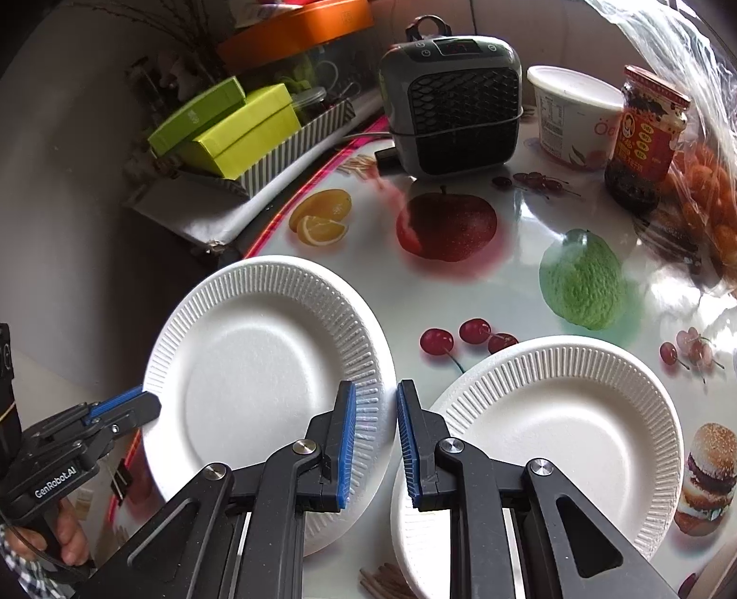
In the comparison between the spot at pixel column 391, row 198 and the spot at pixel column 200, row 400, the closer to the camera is the spot at pixel column 200, row 400.
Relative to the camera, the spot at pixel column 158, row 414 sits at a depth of 144 mm.
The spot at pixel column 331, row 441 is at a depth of 80 mm.
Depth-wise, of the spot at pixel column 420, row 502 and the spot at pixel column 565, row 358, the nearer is the spot at pixel column 420, row 502.
